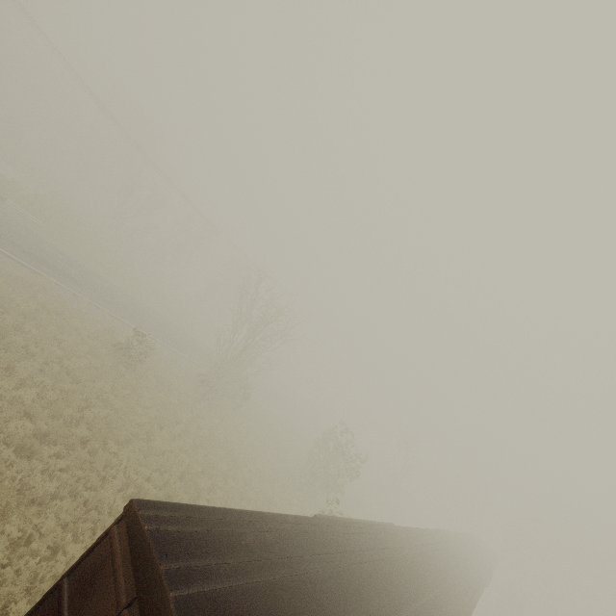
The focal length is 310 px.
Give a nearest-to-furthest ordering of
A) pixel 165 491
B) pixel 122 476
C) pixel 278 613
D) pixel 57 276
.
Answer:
1. pixel 278 613
2. pixel 122 476
3. pixel 165 491
4. pixel 57 276

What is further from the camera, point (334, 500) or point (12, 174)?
point (12, 174)

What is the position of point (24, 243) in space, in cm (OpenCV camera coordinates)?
(-1865, -421, 2027)

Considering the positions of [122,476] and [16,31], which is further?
[16,31]

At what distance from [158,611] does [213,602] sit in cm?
60

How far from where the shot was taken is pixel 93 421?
40.5 ft

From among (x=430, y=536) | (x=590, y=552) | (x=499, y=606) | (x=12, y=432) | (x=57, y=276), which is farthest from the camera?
(x=590, y=552)

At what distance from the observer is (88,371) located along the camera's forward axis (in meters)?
14.3

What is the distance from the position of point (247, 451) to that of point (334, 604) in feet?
55.3

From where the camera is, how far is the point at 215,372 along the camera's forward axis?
77.6ft

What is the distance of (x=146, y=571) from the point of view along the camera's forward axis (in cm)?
338

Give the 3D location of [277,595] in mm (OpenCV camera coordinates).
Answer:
(-419, 3968, 4254)

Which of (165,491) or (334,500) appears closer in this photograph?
(165,491)

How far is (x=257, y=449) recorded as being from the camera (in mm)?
22297

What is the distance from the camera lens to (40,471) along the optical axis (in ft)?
30.9

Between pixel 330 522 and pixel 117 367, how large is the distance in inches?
581
